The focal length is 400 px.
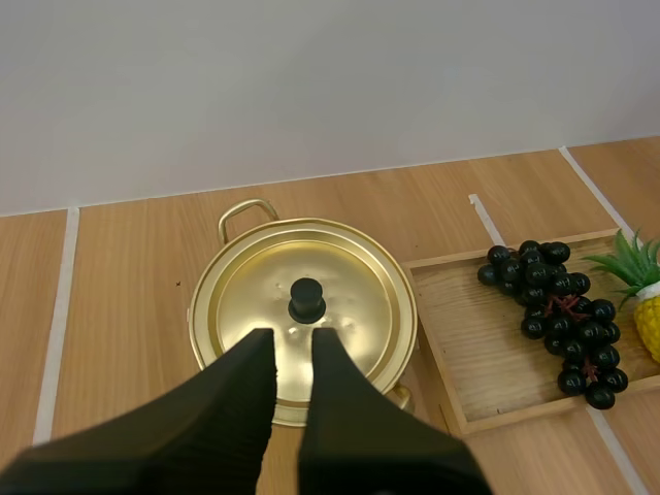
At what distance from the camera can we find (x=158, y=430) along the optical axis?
0.062 meters

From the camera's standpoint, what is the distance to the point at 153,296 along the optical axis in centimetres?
38.1

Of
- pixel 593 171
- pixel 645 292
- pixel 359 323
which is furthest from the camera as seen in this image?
pixel 593 171

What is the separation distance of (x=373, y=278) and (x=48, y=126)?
0.315 m

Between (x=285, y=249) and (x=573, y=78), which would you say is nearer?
(x=285, y=249)

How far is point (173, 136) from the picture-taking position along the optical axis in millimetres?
391

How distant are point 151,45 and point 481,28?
28.9 centimetres

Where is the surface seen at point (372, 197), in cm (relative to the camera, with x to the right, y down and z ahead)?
(4.2, -5.7, 47.3)

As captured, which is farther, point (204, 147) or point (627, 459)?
point (204, 147)

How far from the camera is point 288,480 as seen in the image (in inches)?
11.87

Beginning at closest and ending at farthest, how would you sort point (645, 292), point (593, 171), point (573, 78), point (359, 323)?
1. point (359, 323)
2. point (645, 292)
3. point (573, 78)
4. point (593, 171)

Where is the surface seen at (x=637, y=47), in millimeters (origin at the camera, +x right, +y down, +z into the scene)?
(329, -217, 435)

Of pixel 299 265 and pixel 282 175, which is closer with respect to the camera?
pixel 299 265

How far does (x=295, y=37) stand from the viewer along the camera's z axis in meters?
0.336

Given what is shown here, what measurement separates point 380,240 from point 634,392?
10.42 inches

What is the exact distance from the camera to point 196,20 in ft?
1.001

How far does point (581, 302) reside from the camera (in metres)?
0.356

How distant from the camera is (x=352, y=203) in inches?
18.28

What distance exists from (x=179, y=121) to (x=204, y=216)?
0.105 meters

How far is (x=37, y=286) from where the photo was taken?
0.378m

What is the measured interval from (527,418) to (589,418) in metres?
0.071

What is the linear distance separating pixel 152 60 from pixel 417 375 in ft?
1.142

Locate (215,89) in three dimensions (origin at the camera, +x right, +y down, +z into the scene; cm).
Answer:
(-11.0, -14.1, 35.8)
